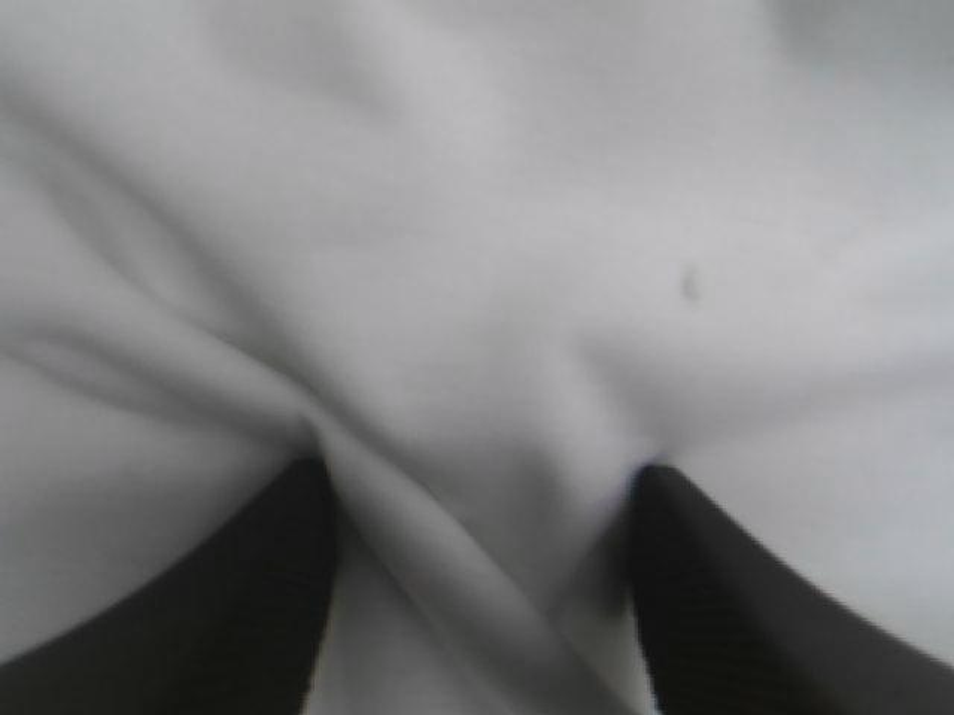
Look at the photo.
my fingertips and the white T-shirt at (477, 224): how far apart? Report lengths in millimetres. Tell me briefly.
49 millimeters in a straight line.

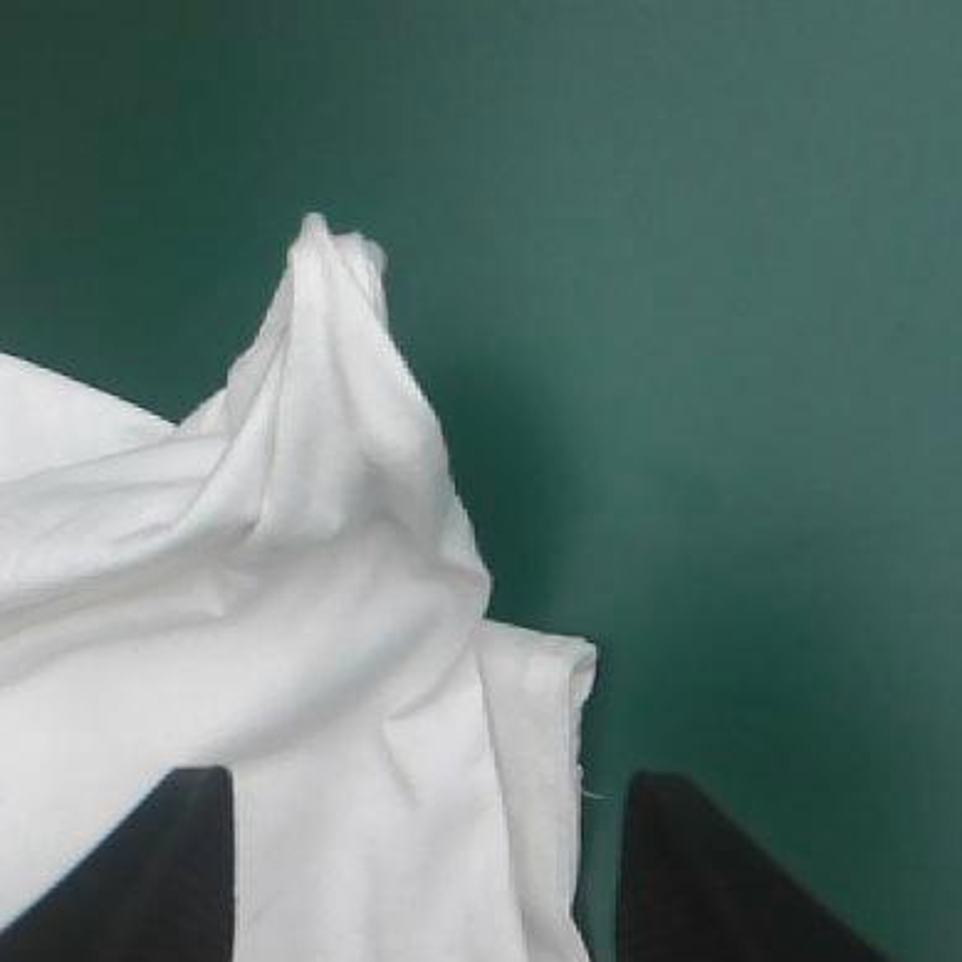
my fingertips and the sleeve hem at (565, 745): how far apart? Report lengths in millimetres. Tell me briefly.
123 millimeters in a straight line.

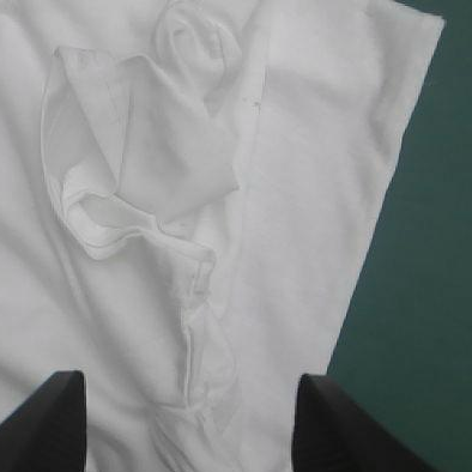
my fingertips and the crumpled sleeve at (137, 167): how far apart? Report lengths in millimetres. Tell me briefly.
188 millimeters in a straight line.

